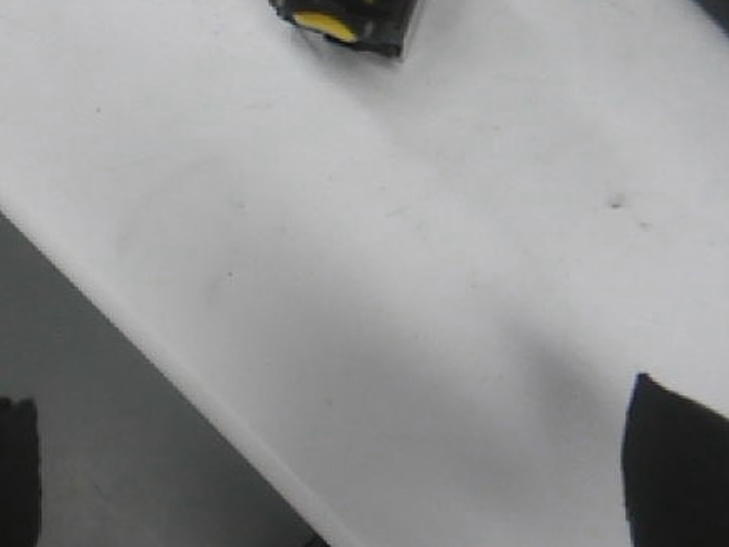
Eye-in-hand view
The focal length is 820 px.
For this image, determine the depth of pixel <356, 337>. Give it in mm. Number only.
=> 203
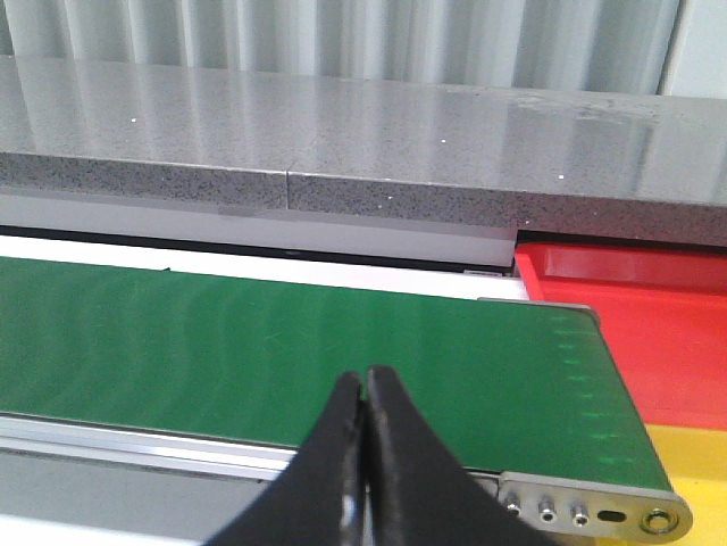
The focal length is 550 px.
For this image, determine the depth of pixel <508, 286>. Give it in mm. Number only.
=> 531
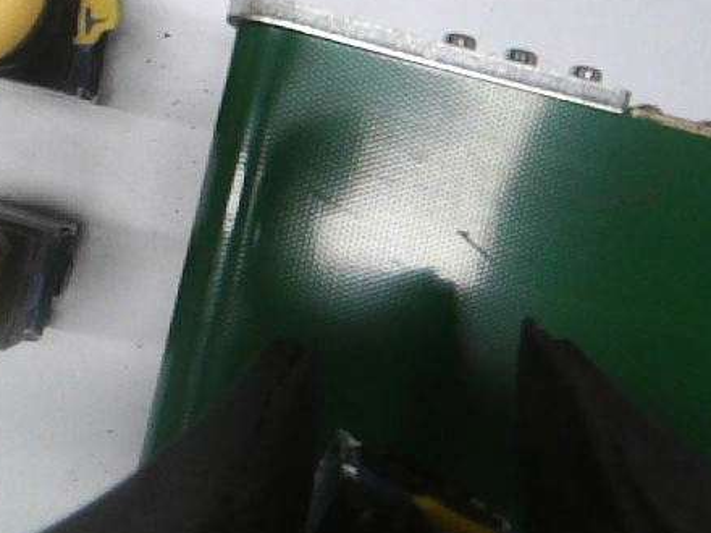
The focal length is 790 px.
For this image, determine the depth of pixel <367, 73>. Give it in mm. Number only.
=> 151
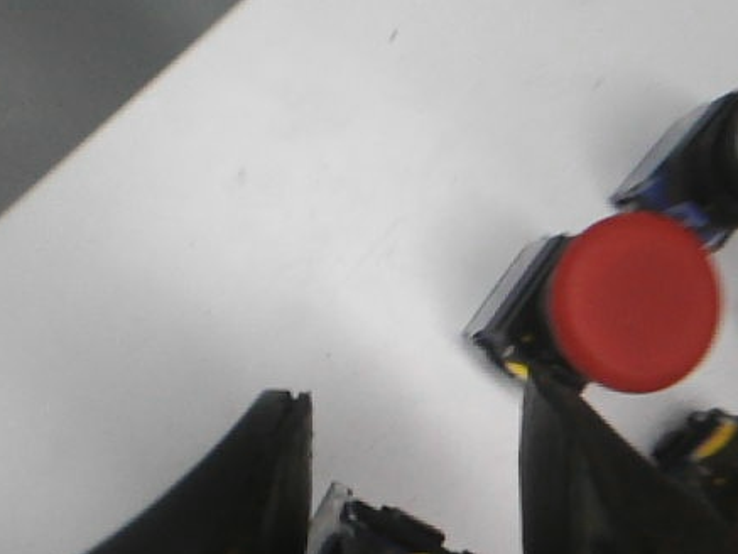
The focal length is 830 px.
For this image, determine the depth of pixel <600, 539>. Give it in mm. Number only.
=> 81
